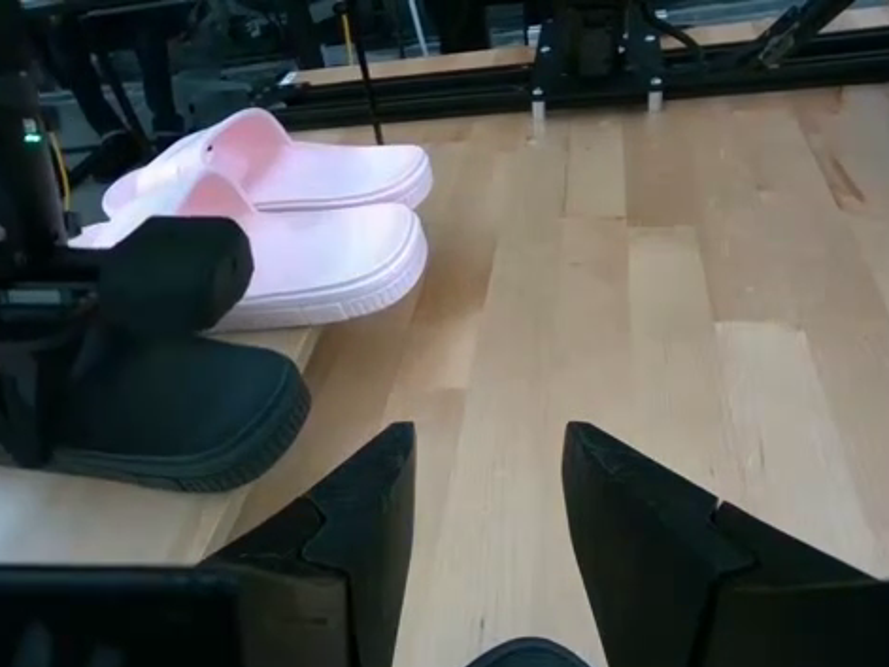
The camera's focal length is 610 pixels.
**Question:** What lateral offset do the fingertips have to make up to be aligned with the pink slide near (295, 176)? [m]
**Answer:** 0.117 left

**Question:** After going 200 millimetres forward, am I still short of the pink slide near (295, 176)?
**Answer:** yes

